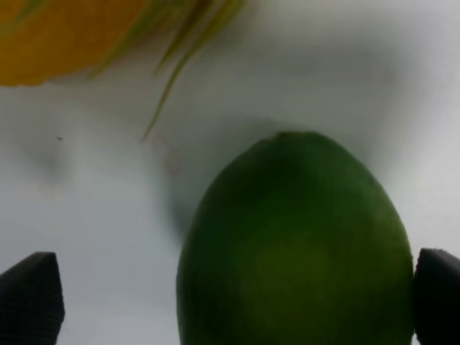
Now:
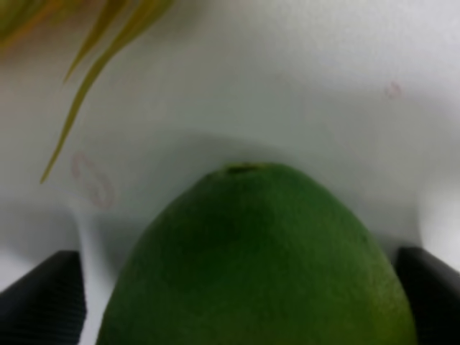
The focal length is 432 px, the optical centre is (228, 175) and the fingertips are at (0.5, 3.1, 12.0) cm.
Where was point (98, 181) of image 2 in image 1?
[170, 153]
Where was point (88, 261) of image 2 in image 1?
[161, 223]
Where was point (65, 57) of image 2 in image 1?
[153, 59]
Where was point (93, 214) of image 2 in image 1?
[164, 181]
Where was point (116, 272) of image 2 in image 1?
[183, 232]
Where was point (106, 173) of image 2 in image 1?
[176, 147]
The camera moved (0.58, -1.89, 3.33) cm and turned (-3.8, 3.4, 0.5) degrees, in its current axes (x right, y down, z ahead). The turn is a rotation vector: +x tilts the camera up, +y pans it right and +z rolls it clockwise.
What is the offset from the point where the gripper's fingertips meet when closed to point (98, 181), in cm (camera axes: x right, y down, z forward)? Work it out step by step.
Same point in image 1: (170, 153)
Lens distortion: small
With the camera's turn undone = (170, 153) rotated by (3.8, -3.4, -0.5) degrees = (143, 124)
Disparity in y = 124 - 181 = -57 px
Pixels from centre = 124 - 175 = -51 px
Depth = (focal length * move down - pixels from centre * move ahead) / disparity = (432 * (-1.89) - (-51) * 3.33) / (-57) = (-816.48 - (-169.83)) / (-57) = -646.65 / (-57) = 11.3 cm
Right of the camera = (x - centre x) * depth / focal length = (98 - 228) * 11.3 / 432 = -3.4 cm
Down from the camera = (y - centre y) * depth / focal length = (181 - 175) * 11.3 / 432 = 0.2 cm
From the fingertips = (right, down, depth) - fingertips = (-3.4, 0.2, 11.3) - (0.5, 3.1, 12.0) = (-3.9, -2.9, -0.7) cm
Would closing now pinch that exact spot? no
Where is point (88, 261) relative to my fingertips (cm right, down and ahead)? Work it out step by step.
Same point in image 1: (161, 223)
Lens distortion: small
With the camera's turn undone = (161, 223) rotated by (3.8, -3.4, -0.5) degrees = (135, 195)
Disparity in y = 195 - 261 = -66 px
Pixels from centre = 195 - 175 = 20 px
Depth = (focal length * move down - pixels from centre * move ahead) / disparity = (432 * (-1.89) - 20 * 3.33) / (-66) = (-816.48 - 66.6) / (-66) = -883.08 / (-66) = 13.4 cm
Right of the camera = (x - centre x) * depth / focal length = (88 - 228) * 13.4 / 432 = -4.3 cm
Down from the camera = (y - centre y) * depth / focal length = (261 - 175) * 13.4 / 432 = 2.7 cm
From the fingertips = (right, down, depth) - fingertips = (-4.3, 2.7, 13.4) - (0.5, 3.1, 12.0) = (-4.8, -0.4, 1.4) cm
Would closing now pinch that exact spot? maybe
